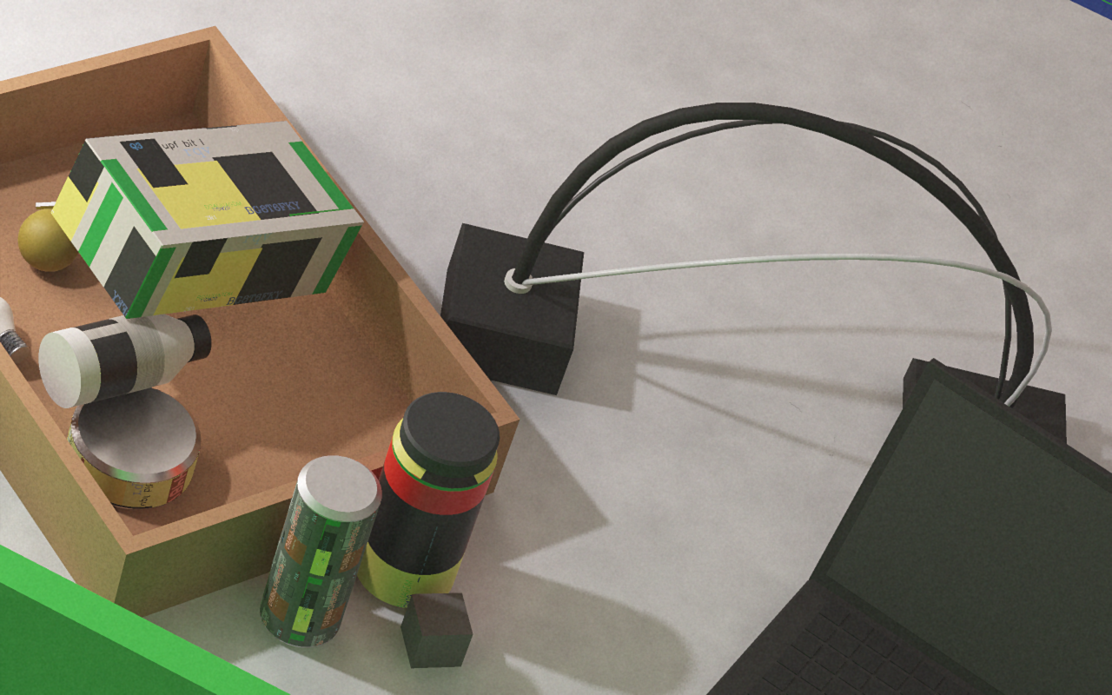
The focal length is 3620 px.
estimated 3D distance, the can at (320,551) to the ball at (45,242): 0.35 meters
the jar at (429,497) z-depth: 2.27 meters
distance camera to the bottle at (119,356): 2.33 meters
the jar at (429,497) distance from the point at (591,214): 0.44 meters
the ball at (45,242) distance from lens: 2.44 meters
the can at (320,551) depth (from camera): 2.24 meters
